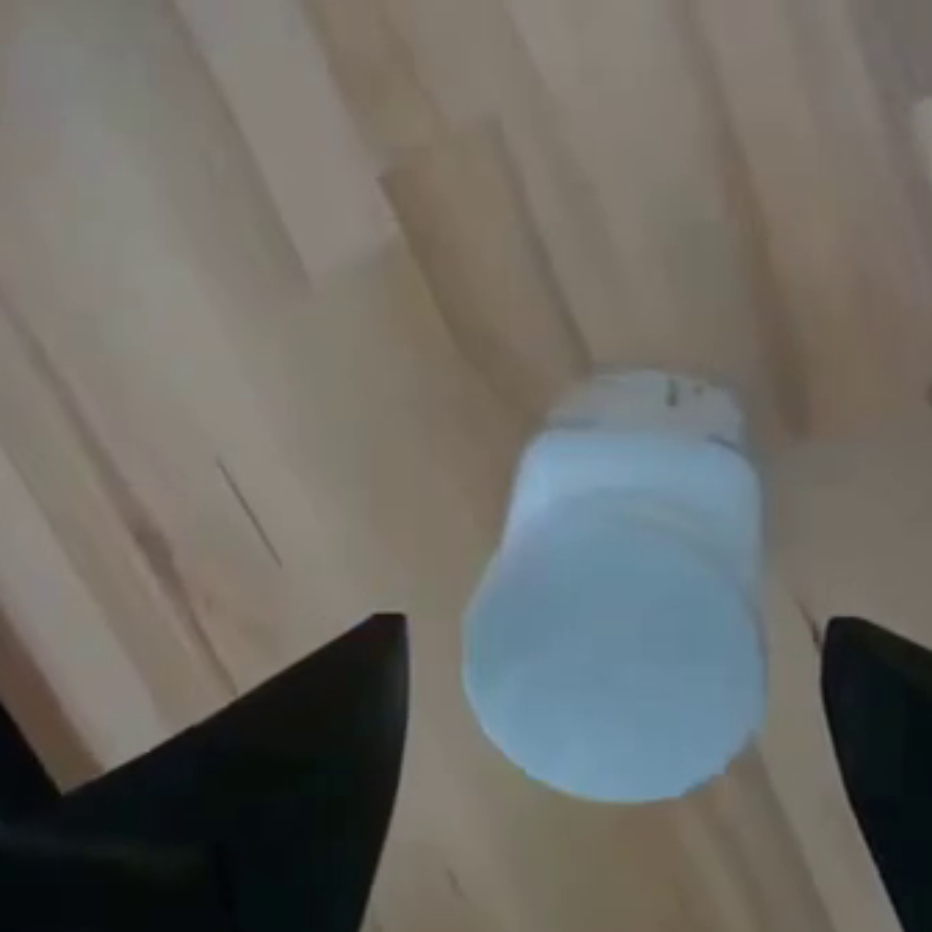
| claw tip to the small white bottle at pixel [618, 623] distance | 0.011 metres |
